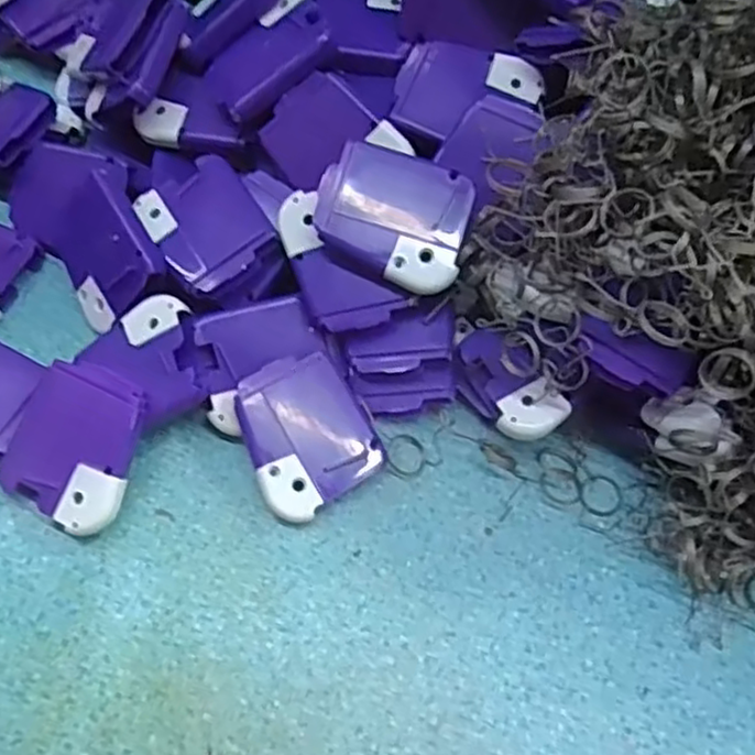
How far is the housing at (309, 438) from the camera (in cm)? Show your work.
Edges: (264, 366), (340, 496)
Real size ≈ 6.3 cm
Apparent size = √((340 - 264)² + (496 - 366)²) = 151 px
Focal length ≈ 780 px
Depth = focal length · real size / apparent size = 780 · 6.3 / 151 = 32.5 cm
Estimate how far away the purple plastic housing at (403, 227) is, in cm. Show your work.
Edges: (319, 183), (462, 242)
Real size ≈ 6.4 cm
Apparent size = √((462 - 319)² + (242 - 183)²) = 155 px
Depth = focal length · real size / apparent size = 780 · 6.4 / 155 = 32.2 cm
